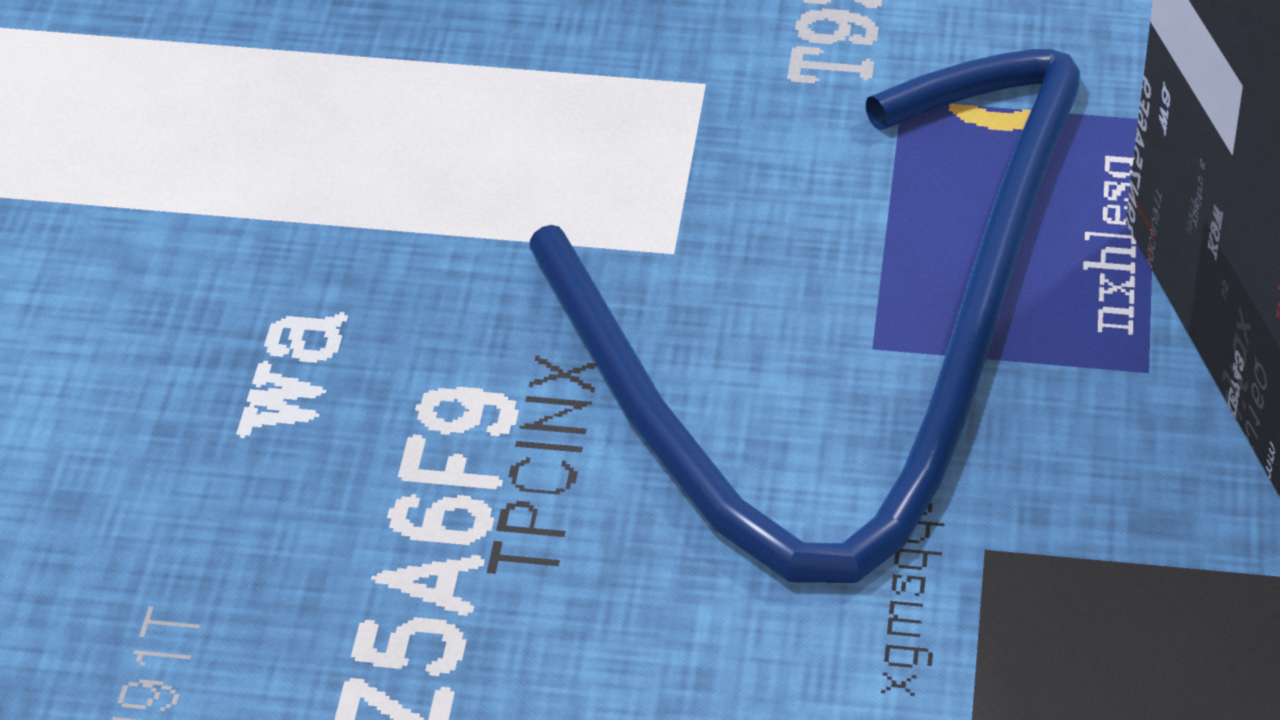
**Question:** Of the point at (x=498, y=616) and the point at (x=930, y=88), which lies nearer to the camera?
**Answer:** The point at (x=498, y=616).

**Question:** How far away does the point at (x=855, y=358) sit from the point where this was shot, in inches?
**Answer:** 22.2 inches.

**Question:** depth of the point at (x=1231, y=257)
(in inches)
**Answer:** 21.3 inches.

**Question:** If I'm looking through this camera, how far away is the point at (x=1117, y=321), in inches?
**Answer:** 22.4 inches.

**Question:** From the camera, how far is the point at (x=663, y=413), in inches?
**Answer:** 21.4 inches.

